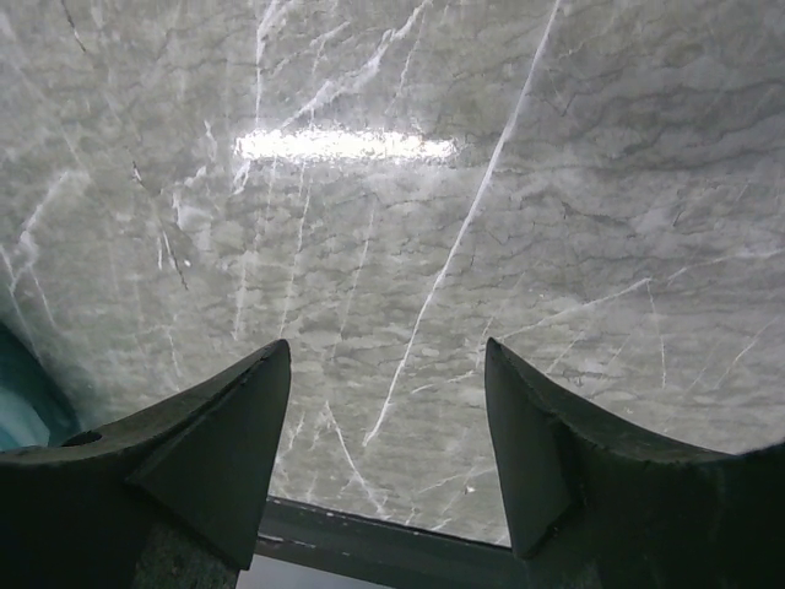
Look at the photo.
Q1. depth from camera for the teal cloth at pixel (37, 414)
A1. 40 cm.

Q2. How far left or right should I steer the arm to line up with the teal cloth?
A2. Left 30 cm.

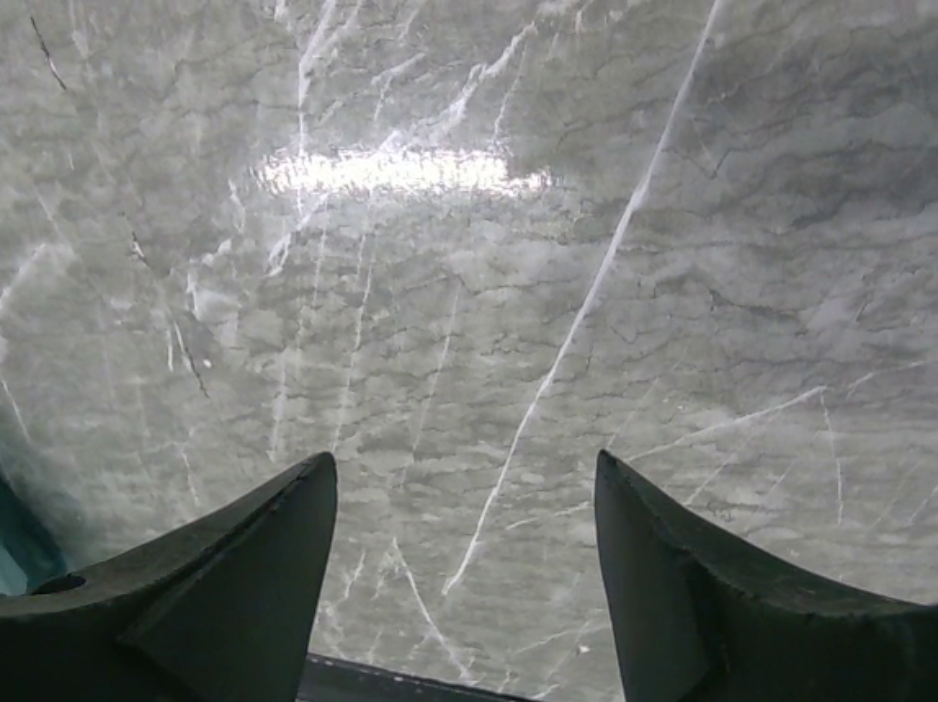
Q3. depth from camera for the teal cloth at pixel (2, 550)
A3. 40 cm.

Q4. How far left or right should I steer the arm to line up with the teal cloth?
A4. Left 30 cm.

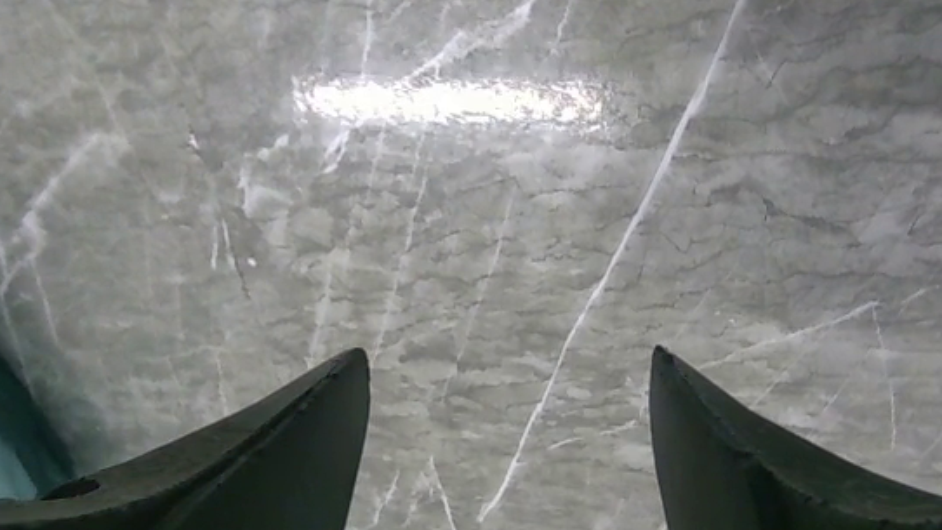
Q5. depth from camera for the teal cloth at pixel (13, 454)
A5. 39 cm.

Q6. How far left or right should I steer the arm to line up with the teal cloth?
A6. Left 30 cm.

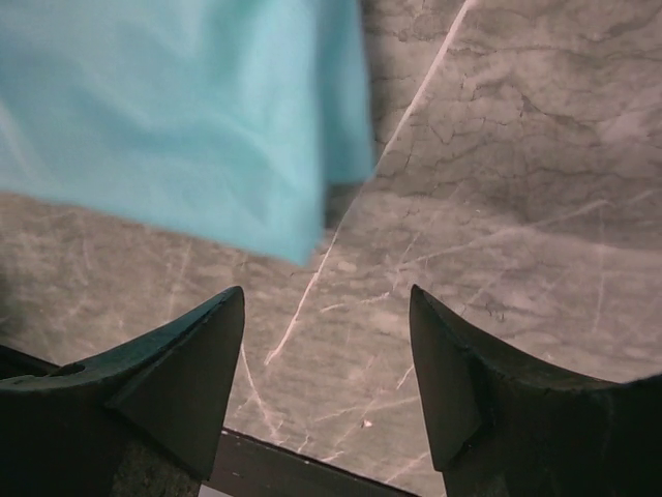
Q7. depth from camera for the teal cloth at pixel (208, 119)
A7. 17 cm.

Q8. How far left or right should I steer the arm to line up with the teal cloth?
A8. Left 5 cm.

